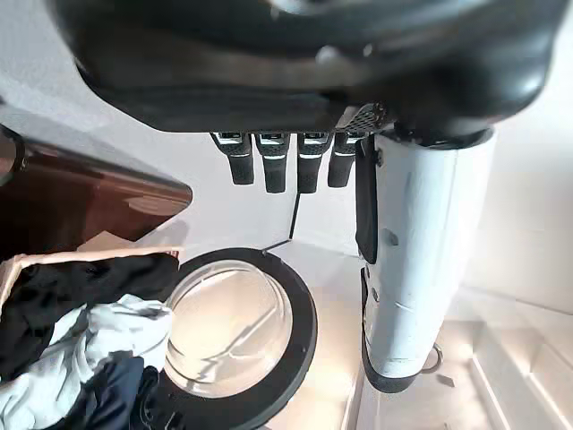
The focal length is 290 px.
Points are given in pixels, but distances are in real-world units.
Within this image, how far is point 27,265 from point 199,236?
0.820 m

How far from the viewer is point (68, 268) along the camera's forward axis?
297 mm

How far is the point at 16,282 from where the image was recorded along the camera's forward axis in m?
0.262

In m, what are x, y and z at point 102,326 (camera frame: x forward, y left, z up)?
(0.351, 0.233, -0.141)

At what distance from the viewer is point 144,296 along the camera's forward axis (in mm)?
422

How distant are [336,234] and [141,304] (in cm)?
142.8

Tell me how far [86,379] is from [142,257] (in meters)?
0.149

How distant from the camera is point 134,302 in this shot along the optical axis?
0.410 m

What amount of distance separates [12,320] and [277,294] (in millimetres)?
448

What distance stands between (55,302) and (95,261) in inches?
2.12

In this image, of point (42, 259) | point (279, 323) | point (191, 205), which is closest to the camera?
point (42, 259)

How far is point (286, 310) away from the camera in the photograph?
62.6 centimetres

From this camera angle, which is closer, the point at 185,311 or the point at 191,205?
the point at 185,311

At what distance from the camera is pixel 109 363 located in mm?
343

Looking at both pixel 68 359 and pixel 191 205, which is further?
pixel 191 205

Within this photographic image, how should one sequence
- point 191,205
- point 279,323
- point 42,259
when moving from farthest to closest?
point 191,205
point 279,323
point 42,259

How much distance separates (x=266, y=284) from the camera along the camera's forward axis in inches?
25.49

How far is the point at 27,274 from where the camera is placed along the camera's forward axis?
0.265 m

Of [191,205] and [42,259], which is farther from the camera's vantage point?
[191,205]

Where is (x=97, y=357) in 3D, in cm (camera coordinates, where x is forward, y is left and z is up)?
(33.5, 22.9, -17.1)

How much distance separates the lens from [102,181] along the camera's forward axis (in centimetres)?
37.5

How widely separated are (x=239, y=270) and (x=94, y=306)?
0.352 m

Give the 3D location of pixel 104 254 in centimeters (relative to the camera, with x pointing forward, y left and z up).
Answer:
(33.3, 21.9, -5.0)
